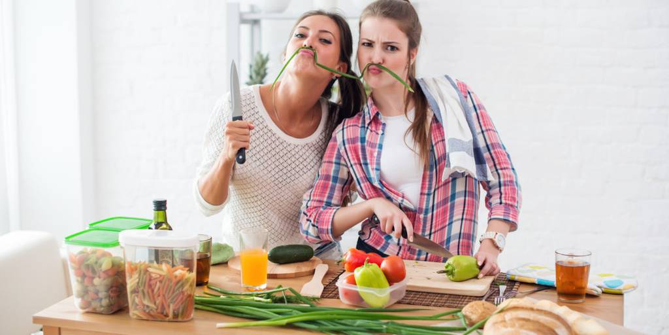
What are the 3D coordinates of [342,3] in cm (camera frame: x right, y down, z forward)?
(4, -93, 388)

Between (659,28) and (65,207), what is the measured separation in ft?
11.6

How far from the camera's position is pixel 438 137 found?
234cm

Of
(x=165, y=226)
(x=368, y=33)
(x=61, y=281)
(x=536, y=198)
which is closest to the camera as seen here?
(x=165, y=226)

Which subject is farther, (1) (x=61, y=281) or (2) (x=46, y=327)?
(1) (x=61, y=281)

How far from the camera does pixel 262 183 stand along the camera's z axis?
2.50m

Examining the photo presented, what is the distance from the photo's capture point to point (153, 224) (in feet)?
6.03

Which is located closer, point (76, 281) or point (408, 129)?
point (76, 281)

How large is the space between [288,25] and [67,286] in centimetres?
190

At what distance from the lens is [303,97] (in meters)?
2.51

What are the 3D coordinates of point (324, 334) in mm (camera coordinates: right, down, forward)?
(-23, 387, 1575)

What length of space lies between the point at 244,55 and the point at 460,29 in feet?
4.12

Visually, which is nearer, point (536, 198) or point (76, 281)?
point (76, 281)

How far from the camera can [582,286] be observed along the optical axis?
5.88 feet

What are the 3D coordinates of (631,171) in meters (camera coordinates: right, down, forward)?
(1.63, 0.02, 3.72)

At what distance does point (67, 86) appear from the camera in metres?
4.04

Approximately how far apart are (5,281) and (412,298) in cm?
158

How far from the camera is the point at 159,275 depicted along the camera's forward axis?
1621mm

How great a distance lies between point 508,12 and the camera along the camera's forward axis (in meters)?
3.76

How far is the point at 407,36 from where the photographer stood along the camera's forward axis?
231 centimetres

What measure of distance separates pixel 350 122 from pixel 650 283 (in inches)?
89.0

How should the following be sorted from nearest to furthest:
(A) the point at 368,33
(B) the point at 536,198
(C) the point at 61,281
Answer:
(A) the point at 368,33 → (C) the point at 61,281 → (B) the point at 536,198

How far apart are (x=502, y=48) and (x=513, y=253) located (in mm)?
1168
